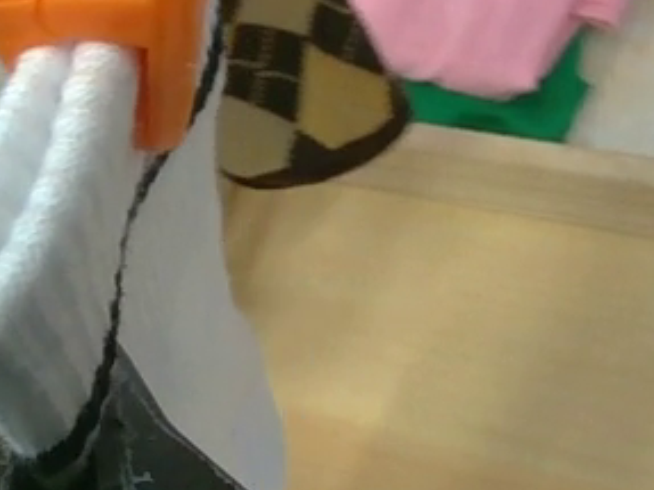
The spot at [424, 80] is at a depth of 0.540 m.
The spot at [579, 263] sits 0.517 m from the camera.
The spot at [381, 258] is farther from the camera than the spot at [90, 215] by 0.433 m.
The distance from the camera to the spot at [639, 215] is 0.510 m.
The distance from the camera to the spot at [639, 281] is 0.509 m.
The spot at [352, 256] lies at roughly 0.529 m from the camera.
The distance from the spot at [579, 263] to the spot at [90, 215] is 0.446 m.
The spot at [424, 80] and the spot at [639, 215] sit about 0.123 m from each other.
